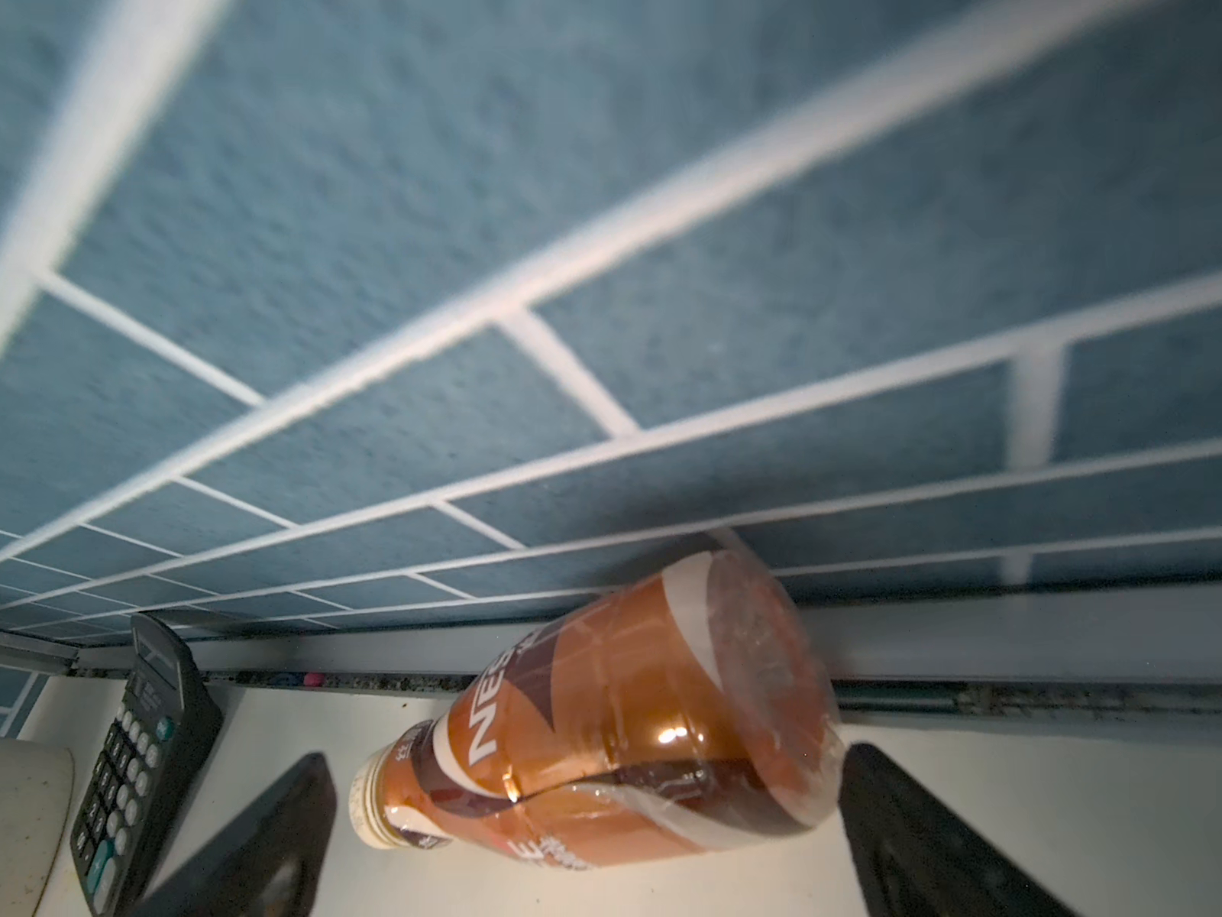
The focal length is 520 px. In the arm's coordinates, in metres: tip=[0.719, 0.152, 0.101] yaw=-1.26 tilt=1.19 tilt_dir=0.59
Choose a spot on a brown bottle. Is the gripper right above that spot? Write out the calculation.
Brown bottle: at (612, 746)
Going straight down, the gripper lands at: (614, 786)
Error right in the picture ≈ 0.001 m
Error up in the picture ≈ 0.006 m
Picture right, in the arm's axes = (cos(yaw), sin(yaw)) = (cos(-1.26), sin(-1.26)) = (0.306, -0.952)
Picture up, in the arm's axes = (-sin(yaw), cos(yaw)) = (0.952, 0.306)
Move = error right · picture right + error up · picture up = 0.001 · (0.306, -0.952) + 0.006 · (0.952, 0.306) = (0.006, 0.001) m
Target = tip + move = (0.719, 0.152) + (0.006, 0.001) = (0.725, 0.153) m
Distance to move = √(0.006² + 0.001²) = 0.006 m
Lined up (within 0.02 m)? 0.006 < 0.02, so yes
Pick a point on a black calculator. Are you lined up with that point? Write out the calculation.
Black calculator: at (146, 754)
Going straight down, the gripper lands at: (614, 786)
Error right in the picture ≈ -0.348 m
Error up in the picture ≈ 0.047 m
Picture right, in the arm's axes = (cos(yaw), sin(yaw)) = (cos(-1.26), sin(-1.26)) = (0.306, -0.952)
Picture up, in the arm's axes = (-sin(yaw), cos(yaw)) = (0.952, 0.306)
Move = error right · picture right + error up · picture up = -0.348 · (0.306, -0.952) + 0.047 · (0.952, 0.306) = (-0.062, 0.346) m
Target = tip + move = (0.719, 0.152) + (-0.062, 0.346) = (0.657, 0.498) m
Distance to move = √((-0.062)² + 0.346²) = 0.352 m
Lined up (within 0.02 m)? 0.352 ≥ 0.02, so no
